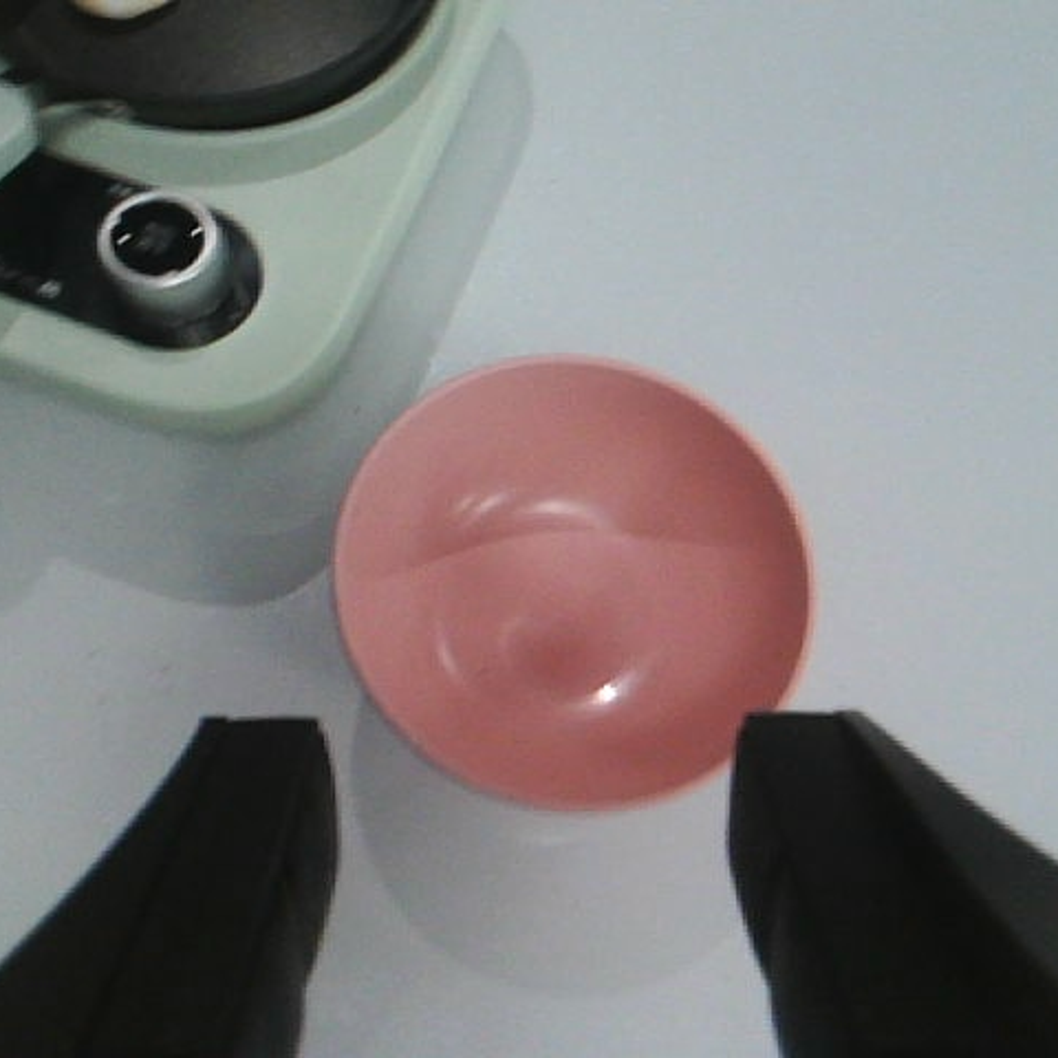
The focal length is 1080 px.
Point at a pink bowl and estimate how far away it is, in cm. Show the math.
Position in the image: (571, 560)
Edges: (412, 740), (728, 424)
Size in pixels = √((728 - 412)² + (740 - 424)²) = 447 px
Actual size ≈ 13.1 cm
Depth = focal length · actual size / size in pixels = 1080 · 13.1 / 447 = 31.7 cm
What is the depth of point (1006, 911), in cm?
7.7
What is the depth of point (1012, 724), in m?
0.354
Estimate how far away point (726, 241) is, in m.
0.410
